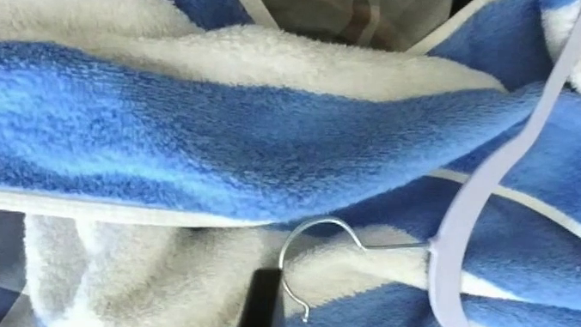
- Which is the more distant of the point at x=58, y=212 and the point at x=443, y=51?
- I'd go with the point at x=443, y=51.
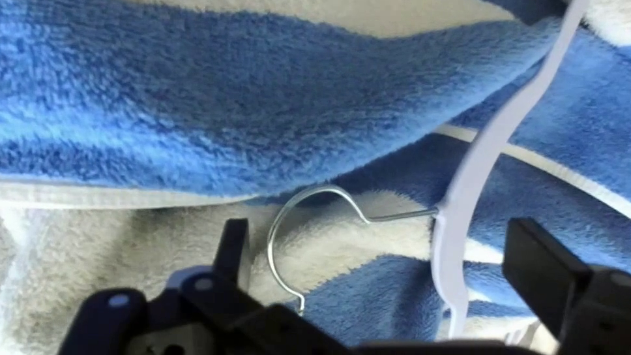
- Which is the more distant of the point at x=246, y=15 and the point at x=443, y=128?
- I'd go with the point at x=443, y=128.
